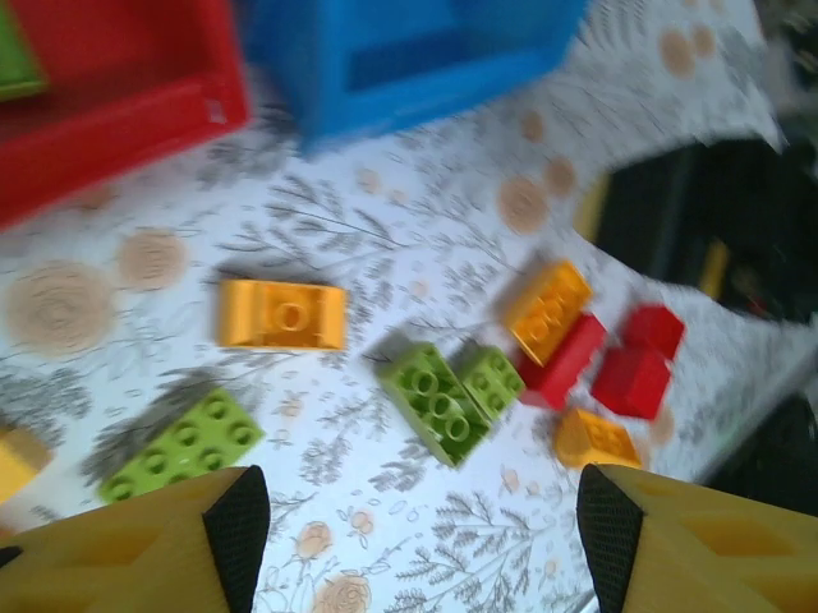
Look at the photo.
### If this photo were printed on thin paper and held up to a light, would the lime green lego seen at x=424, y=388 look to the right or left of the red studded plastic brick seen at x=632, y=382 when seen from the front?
Left

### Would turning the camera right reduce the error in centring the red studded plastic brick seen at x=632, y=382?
Yes

